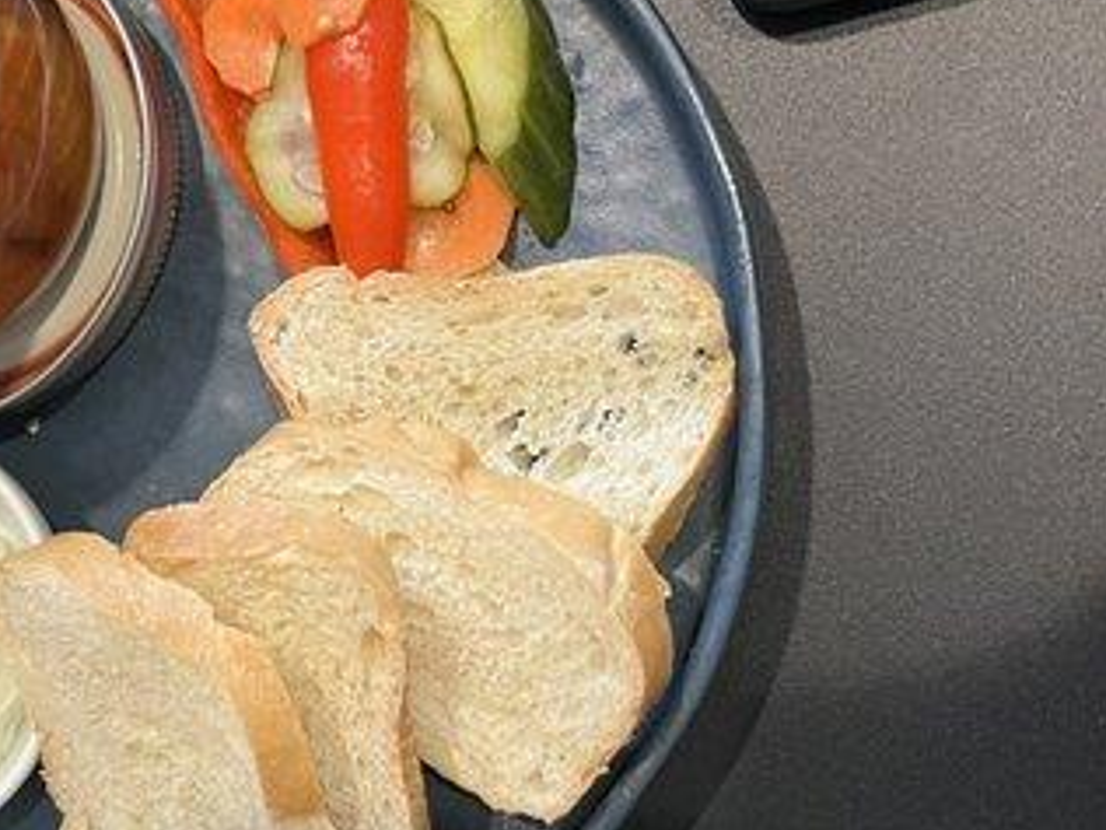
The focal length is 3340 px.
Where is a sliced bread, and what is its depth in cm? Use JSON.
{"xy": [526, 372], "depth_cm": 67.2}
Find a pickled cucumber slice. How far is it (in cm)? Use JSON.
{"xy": [495, 43], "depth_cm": 66.8}
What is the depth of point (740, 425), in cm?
65.5
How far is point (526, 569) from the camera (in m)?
0.64
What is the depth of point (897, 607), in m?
0.68
